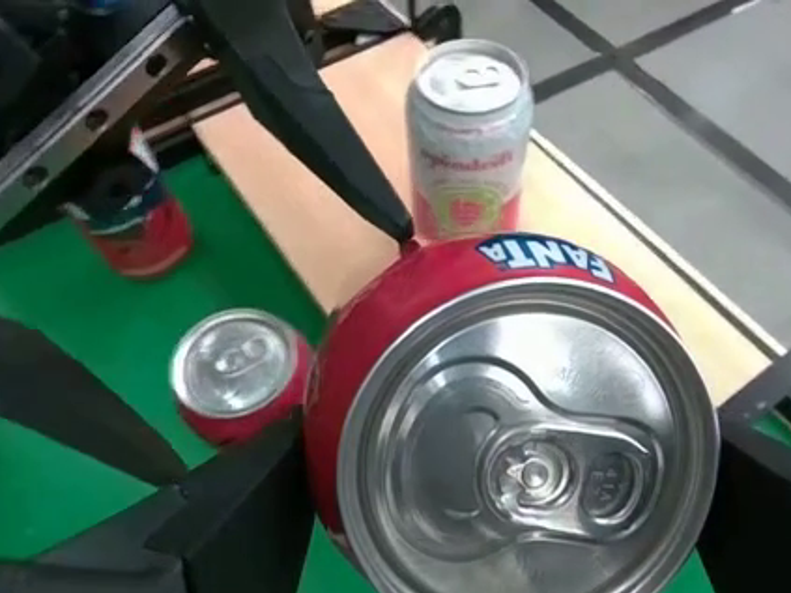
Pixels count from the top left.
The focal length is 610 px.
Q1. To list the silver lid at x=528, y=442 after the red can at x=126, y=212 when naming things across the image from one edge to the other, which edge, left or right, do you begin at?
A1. Left.

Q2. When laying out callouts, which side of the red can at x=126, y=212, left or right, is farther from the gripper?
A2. Left.

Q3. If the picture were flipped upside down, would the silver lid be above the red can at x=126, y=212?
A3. Yes.

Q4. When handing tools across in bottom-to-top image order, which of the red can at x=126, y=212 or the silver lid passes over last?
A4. The red can.

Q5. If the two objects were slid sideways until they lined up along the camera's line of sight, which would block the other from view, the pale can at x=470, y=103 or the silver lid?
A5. The silver lid.

